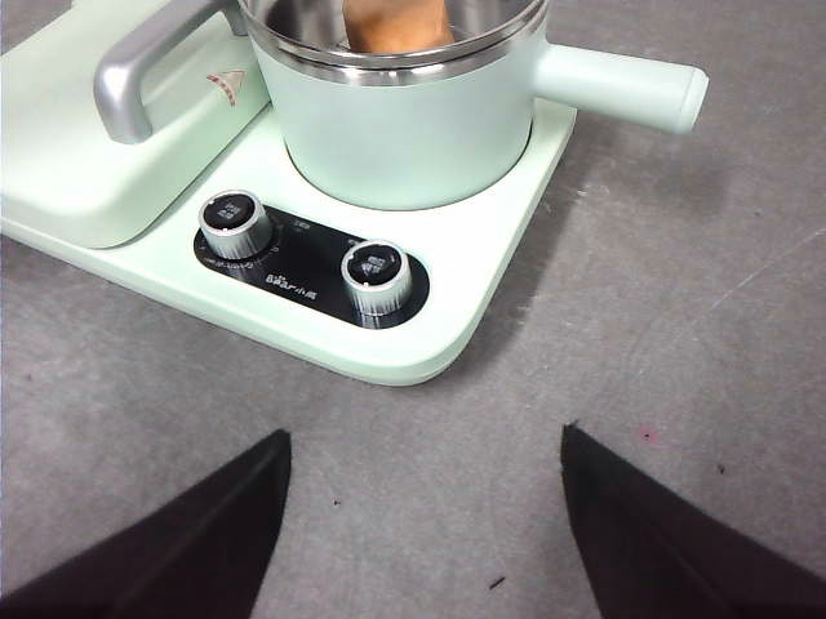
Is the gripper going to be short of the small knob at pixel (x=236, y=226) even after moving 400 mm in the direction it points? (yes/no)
no
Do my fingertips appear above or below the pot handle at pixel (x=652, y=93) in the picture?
In the picture, the fingertips are below the pot handle at pixel (x=652, y=93).
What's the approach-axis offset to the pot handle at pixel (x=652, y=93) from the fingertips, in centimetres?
Close to 19.1 cm.
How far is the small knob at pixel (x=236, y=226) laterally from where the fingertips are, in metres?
About 0.096 m to the left.
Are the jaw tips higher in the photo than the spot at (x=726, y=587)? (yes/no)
Yes.
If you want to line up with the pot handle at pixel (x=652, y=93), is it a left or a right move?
Right for the pot handle at pixel (x=652, y=93).
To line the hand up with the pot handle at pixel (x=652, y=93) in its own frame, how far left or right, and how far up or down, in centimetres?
You'd move 10.8 cm to the right and 6.7 cm up.
